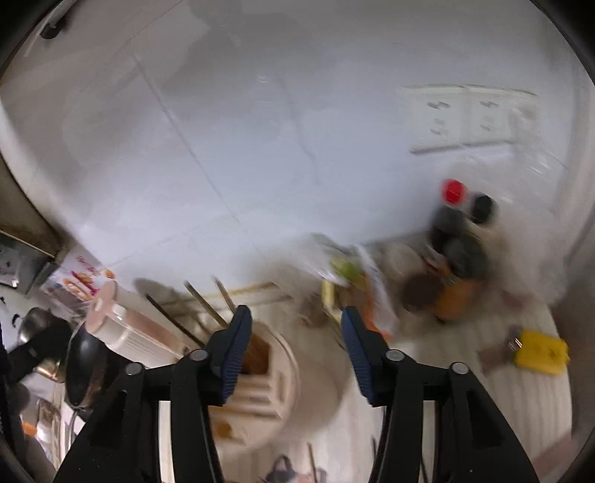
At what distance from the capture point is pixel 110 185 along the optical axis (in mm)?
263

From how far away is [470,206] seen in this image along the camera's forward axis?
7.26 inches

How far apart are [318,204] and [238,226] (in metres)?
0.126

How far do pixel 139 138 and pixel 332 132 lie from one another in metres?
0.244

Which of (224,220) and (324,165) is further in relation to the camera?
(224,220)

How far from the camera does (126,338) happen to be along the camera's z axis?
1.112 feet

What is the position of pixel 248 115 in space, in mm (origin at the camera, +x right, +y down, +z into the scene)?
(-53, -151, 218)

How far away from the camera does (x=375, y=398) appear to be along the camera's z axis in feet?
0.212

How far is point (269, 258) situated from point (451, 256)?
0.293 metres

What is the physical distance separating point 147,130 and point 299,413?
1.184 ft

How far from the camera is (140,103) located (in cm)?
18.2

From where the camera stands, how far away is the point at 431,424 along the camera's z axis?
0.783 ft

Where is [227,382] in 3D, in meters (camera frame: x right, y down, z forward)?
(-0.026, 0.048, 0.072)

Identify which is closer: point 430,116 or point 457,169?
point 430,116

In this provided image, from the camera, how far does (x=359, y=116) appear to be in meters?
0.220

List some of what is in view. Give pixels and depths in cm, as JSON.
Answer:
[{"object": "holder", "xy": [268, 375], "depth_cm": 19.5}]

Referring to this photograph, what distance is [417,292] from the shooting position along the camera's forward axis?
0.900 feet

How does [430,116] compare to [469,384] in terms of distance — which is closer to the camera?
[469,384]
